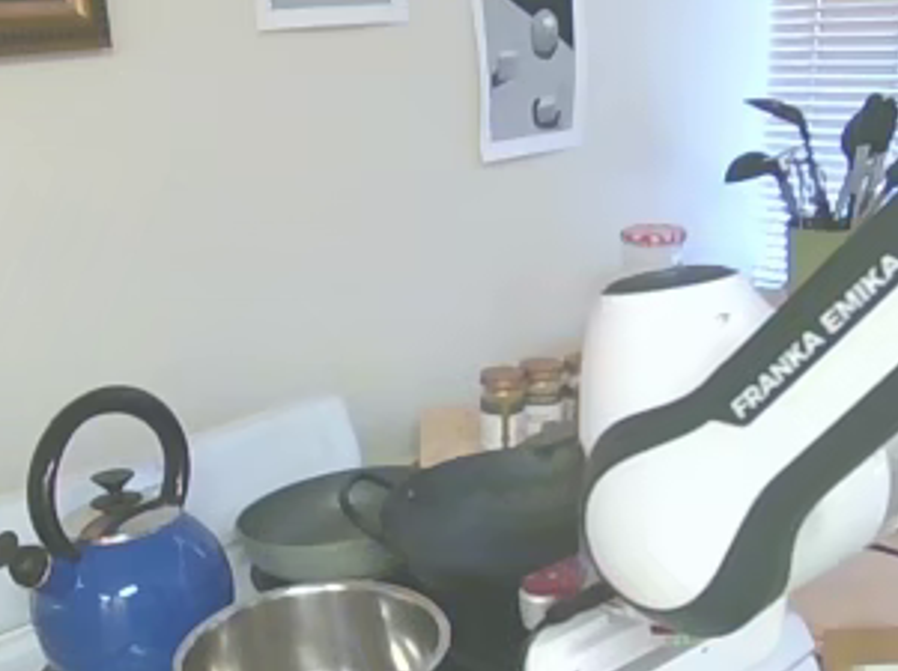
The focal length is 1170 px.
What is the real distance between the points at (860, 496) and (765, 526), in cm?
7.3
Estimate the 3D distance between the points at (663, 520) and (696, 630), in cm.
5.7
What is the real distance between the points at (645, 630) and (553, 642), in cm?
5.8
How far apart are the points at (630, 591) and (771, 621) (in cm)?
24.8
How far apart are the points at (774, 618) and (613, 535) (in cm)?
26.2
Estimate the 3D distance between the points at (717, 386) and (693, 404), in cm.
1.3
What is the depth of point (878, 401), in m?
0.404
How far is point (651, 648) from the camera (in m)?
0.638
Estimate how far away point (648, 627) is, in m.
0.627
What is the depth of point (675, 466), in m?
0.462
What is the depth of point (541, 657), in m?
0.602
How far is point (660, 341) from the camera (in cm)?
55.9
